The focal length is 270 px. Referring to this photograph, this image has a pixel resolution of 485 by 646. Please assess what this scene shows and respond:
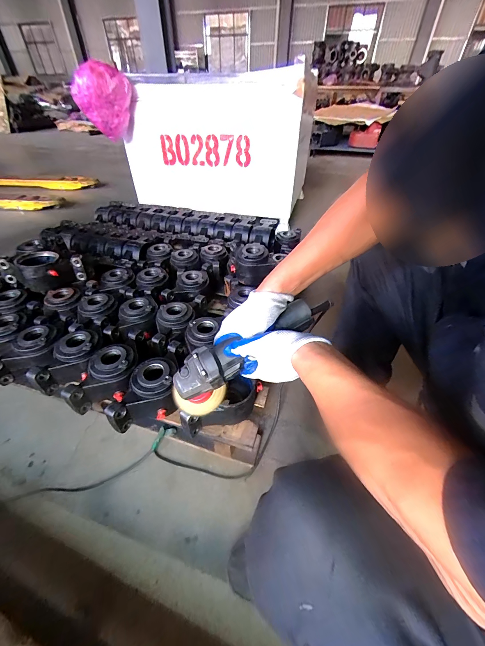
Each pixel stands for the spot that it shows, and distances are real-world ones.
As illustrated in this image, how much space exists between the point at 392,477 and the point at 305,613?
3.77 inches

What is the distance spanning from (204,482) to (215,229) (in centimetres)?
101.4

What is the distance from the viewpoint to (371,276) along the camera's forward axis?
0.541 metres

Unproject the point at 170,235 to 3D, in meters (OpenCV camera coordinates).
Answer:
(-0.336, -0.411, 1.250)

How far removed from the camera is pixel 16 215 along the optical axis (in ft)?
6.187

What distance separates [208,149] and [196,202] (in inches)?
11.49

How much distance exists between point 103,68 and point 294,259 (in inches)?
57.51

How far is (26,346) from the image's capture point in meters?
0.656

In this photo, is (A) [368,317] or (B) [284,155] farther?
(B) [284,155]

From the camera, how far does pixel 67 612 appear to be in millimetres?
456

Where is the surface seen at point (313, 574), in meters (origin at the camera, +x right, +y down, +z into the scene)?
(0.044, 0.155, 0.164)

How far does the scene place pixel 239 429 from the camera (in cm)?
60.2

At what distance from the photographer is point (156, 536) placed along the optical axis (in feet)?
1.771

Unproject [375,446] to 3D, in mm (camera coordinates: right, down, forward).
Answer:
(99, 92, 199)

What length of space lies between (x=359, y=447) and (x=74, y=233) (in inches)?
51.79

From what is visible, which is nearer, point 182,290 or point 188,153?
point 182,290

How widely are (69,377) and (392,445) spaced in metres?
0.715

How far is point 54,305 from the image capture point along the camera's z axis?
0.794 metres

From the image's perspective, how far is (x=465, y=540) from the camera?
137mm

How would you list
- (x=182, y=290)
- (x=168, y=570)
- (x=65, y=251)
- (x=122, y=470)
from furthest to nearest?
(x=65, y=251) → (x=182, y=290) → (x=122, y=470) → (x=168, y=570)

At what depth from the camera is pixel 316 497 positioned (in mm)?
195

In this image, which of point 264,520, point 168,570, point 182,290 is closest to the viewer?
point 264,520

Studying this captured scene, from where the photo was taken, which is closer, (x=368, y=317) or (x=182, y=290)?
(x=368, y=317)
